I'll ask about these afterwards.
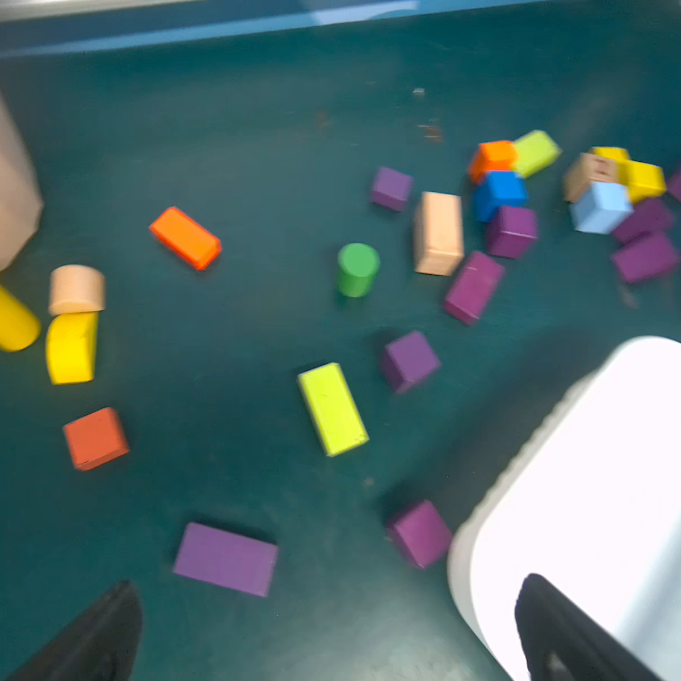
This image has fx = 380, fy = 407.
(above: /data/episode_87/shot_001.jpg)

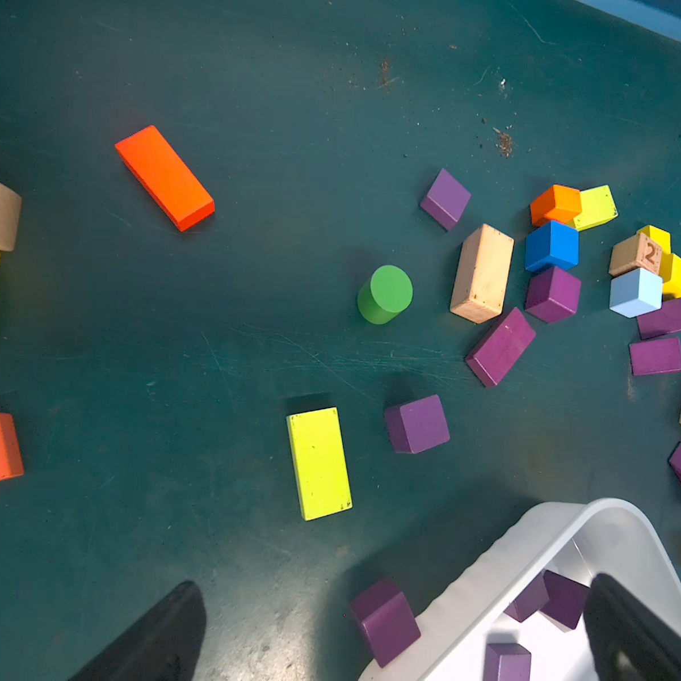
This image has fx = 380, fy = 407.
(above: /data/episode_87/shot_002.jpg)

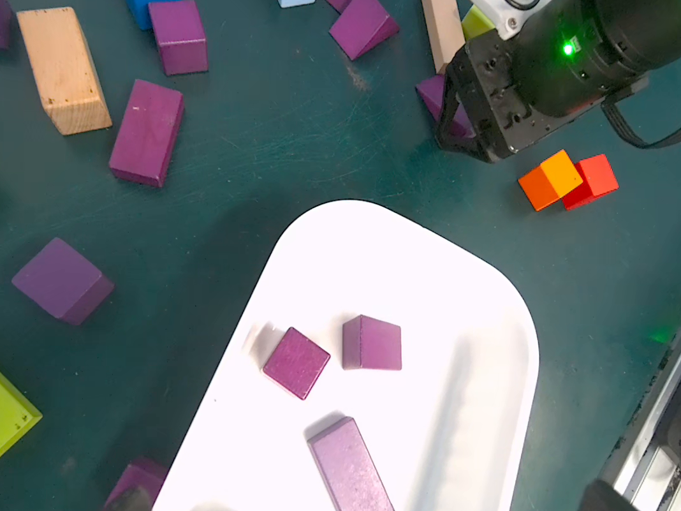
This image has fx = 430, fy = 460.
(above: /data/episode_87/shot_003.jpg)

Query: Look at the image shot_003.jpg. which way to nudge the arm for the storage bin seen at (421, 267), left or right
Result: Confirmed: right.
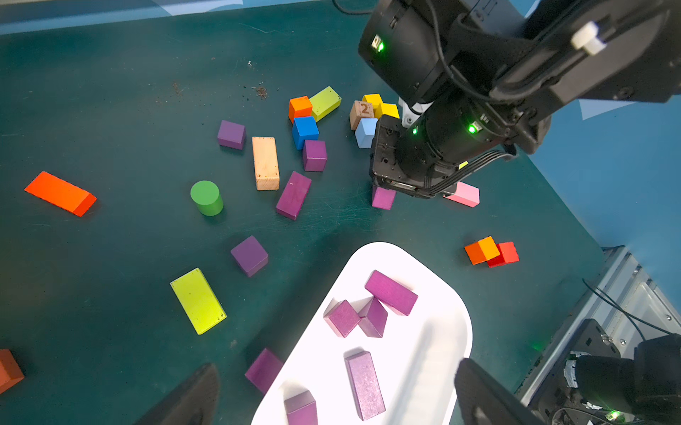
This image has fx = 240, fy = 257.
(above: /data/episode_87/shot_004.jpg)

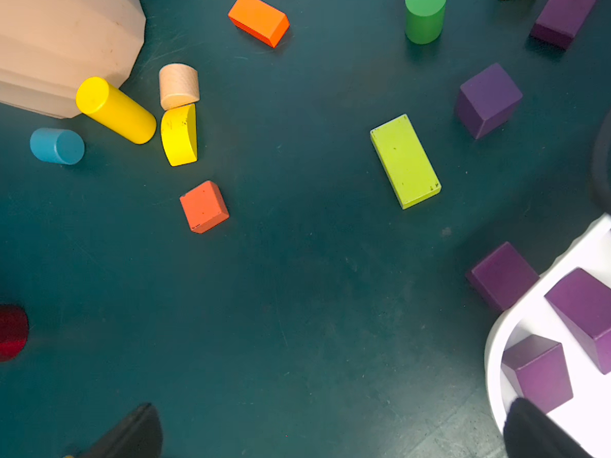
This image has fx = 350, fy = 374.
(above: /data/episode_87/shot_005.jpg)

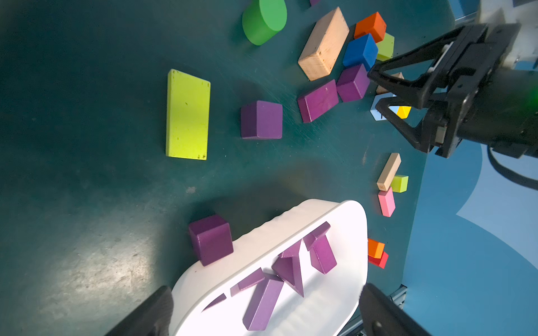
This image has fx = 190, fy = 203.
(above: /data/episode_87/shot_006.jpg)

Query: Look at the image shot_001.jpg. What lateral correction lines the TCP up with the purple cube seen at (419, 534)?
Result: It's 6.0 cm to the right.
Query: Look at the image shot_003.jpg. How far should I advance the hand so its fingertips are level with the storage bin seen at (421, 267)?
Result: Around 17.8 cm to go.
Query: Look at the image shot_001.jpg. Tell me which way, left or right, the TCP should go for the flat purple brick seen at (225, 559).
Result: Pretty sure it's left.
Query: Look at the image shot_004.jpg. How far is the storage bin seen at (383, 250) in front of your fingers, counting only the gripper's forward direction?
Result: 17.3 cm ahead.
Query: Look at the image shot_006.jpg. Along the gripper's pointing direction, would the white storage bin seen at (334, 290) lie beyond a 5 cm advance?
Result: yes
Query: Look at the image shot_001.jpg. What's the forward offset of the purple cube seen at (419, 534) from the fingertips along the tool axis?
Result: 11.1 cm or so.
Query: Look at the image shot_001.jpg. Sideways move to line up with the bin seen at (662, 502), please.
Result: Estimate: 26.4 cm to the right.
